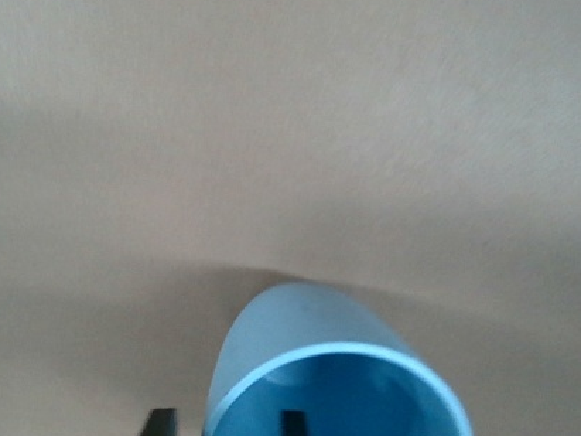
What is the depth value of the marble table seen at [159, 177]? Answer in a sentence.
I don't see any marble table in this image.
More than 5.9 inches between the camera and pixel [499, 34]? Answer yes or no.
yes
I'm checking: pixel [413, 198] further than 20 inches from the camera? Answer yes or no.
no
